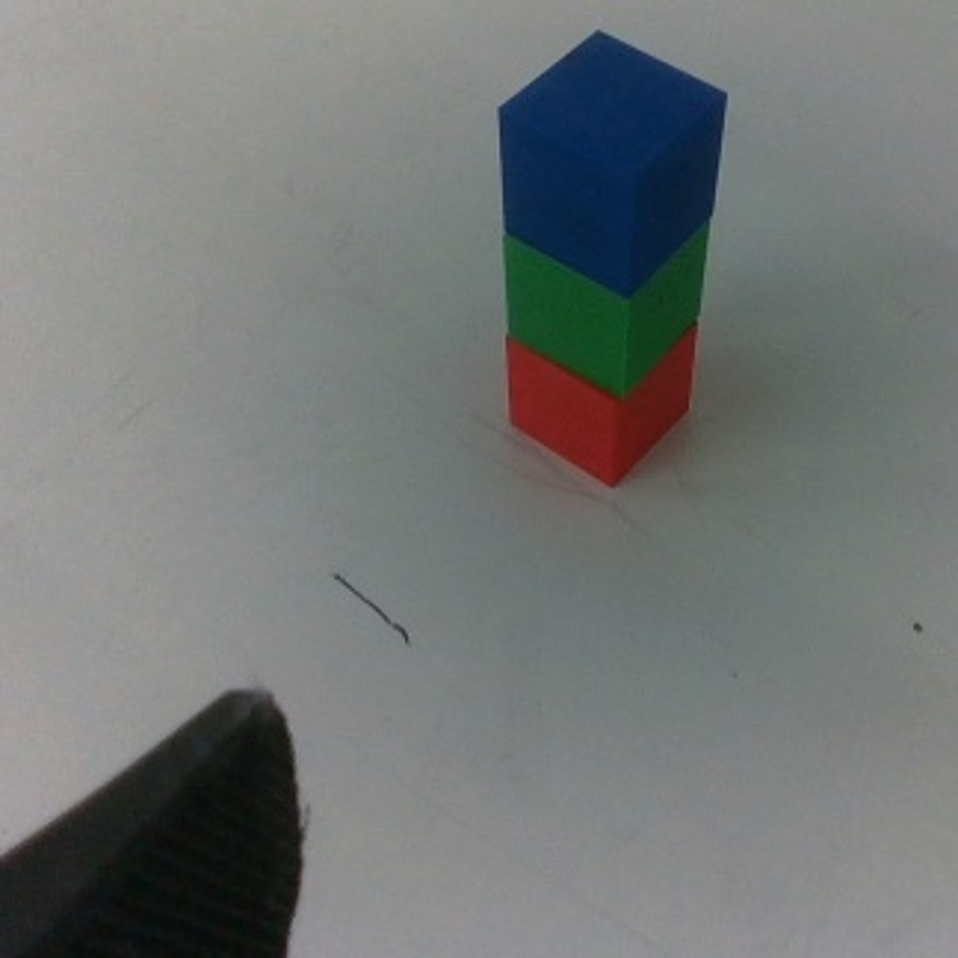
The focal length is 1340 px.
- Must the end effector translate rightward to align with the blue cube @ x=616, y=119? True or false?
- false
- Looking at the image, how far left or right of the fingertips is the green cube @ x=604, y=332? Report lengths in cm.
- 1.7 centimetres to the left
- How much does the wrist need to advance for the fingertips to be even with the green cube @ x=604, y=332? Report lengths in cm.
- 31.3 centimetres
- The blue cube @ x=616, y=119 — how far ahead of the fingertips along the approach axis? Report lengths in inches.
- 11.4 inches
